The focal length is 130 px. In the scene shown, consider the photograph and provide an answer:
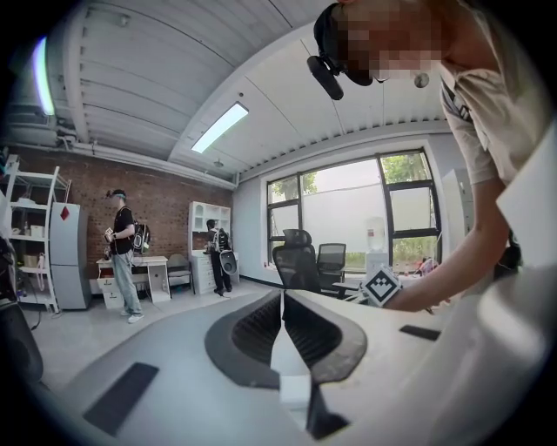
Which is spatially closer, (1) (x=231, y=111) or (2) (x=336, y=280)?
(1) (x=231, y=111)

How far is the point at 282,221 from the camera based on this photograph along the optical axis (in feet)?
10.43

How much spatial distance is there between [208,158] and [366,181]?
3.40 metres

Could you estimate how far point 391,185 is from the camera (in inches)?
74.31

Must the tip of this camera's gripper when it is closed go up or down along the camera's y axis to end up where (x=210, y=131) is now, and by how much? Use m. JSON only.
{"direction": "up", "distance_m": 1.310}

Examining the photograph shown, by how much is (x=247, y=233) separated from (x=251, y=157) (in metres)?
1.89

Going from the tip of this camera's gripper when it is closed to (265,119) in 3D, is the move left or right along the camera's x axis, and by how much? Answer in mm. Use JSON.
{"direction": "left", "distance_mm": 234}

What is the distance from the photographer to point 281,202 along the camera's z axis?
3180mm

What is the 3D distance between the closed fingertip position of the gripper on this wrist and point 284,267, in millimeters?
922

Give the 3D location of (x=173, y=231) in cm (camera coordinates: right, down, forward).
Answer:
(-230.1, 18.4, 239.8)

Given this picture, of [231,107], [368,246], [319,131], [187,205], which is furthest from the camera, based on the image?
[187,205]

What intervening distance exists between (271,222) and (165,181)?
2.68 m

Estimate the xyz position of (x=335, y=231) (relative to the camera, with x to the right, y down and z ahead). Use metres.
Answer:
(1.104, 0.168, 2.471)

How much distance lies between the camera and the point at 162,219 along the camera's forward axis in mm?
2214

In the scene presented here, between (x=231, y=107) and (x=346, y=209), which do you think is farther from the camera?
(x=346, y=209)

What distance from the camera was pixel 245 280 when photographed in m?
3.13

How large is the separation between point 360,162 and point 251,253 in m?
3.19

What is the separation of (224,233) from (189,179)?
5.641ft

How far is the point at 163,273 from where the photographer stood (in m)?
1.86

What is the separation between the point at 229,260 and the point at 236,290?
0.70m

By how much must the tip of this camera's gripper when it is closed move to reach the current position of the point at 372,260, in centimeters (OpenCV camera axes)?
(129.1, 47.8, 145.6)

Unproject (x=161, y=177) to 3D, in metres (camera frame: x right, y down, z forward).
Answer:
(-2.552, -0.986, 2.185)

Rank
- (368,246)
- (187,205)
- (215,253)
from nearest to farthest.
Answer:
1. (368,246)
2. (215,253)
3. (187,205)

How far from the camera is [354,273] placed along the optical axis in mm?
2150

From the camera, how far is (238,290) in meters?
2.51

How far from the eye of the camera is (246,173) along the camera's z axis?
3.35 metres

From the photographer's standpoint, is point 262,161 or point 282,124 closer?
point 282,124
